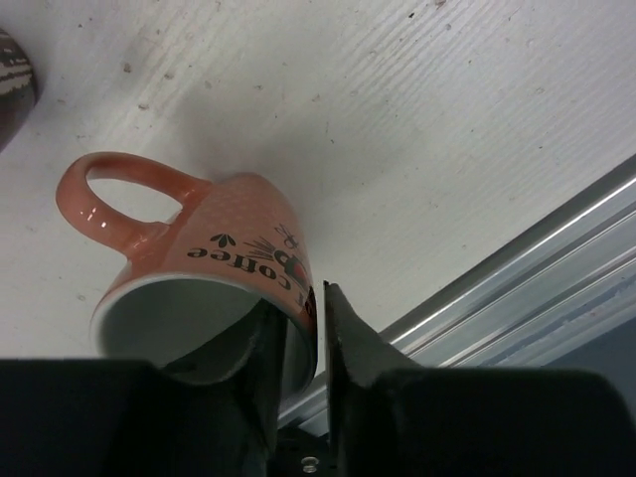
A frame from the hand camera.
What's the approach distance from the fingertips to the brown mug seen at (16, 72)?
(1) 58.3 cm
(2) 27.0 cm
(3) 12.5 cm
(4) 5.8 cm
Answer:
4
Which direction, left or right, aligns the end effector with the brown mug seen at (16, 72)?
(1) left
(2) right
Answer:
1
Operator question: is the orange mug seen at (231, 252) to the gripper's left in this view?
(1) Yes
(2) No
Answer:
1
